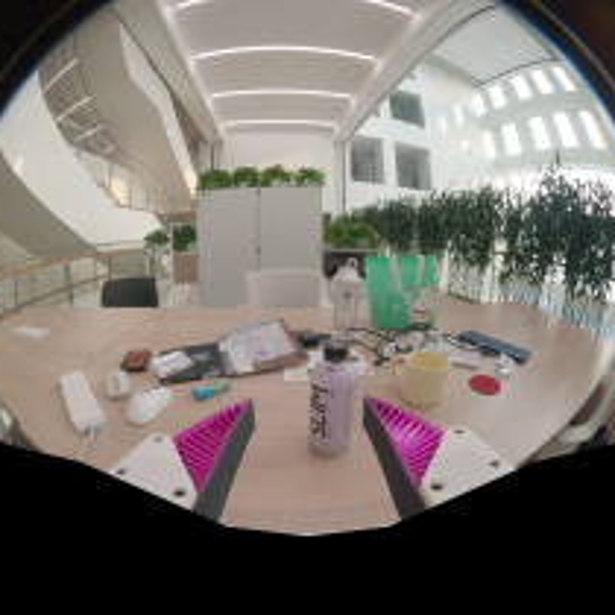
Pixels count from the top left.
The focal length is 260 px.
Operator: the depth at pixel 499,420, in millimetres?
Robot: 339 mm
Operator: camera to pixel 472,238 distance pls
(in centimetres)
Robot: 272.0 cm
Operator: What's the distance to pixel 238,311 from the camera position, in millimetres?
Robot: 1096 mm
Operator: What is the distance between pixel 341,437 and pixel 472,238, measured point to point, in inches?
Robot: 132.6 in
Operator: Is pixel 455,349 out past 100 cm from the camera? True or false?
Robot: false
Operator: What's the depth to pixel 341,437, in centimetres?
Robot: 31.0 cm
